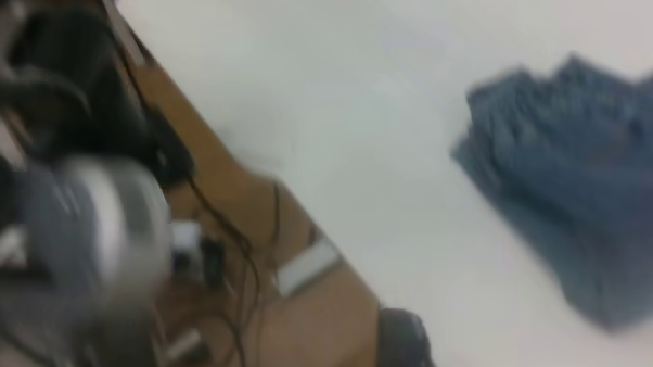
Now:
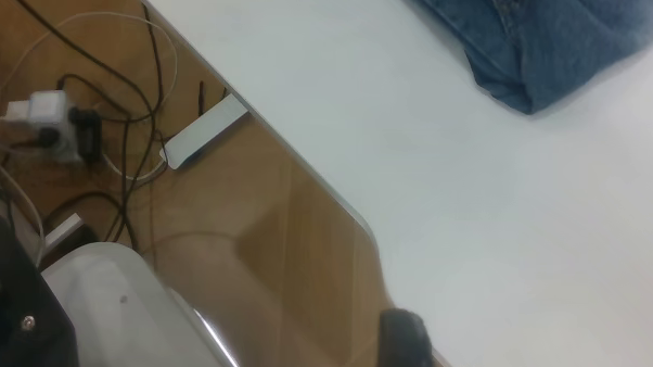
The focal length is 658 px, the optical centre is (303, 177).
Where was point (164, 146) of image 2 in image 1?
[276, 273]
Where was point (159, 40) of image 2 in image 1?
hidden
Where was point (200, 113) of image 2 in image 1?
[310, 246]
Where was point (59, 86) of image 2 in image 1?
[193, 216]
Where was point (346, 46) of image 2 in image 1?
[458, 259]
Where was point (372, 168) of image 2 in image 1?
out of view
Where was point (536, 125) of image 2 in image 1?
[614, 346]
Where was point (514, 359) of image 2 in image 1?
out of view
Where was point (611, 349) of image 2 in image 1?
out of view
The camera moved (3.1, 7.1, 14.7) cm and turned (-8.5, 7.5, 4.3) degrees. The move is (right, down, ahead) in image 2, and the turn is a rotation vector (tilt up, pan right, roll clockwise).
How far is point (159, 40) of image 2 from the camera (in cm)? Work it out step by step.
Same point in image 1: hidden, so can't triangulate
Depth by eye ~ 141.0 cm
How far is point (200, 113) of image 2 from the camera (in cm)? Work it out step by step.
Same point in image 1: (310, 246)
Lens distortion: small
Without the rotation = (310, 246) rotated by (8.5, -7.5, -4.3) degrees = (225, 151)
Disparity in y = 151 - 113 = 38 px
Pixels from centre = 151 - 177 = -26 px
Depth = (focal length * move down - pixels from centre * move ahead) / disparity = (658 * 7.1 - (-26) * 14.7) / 38 = (4671.8 - (-382.2)) / 38 = 5054 / 38 = 133.0 cm
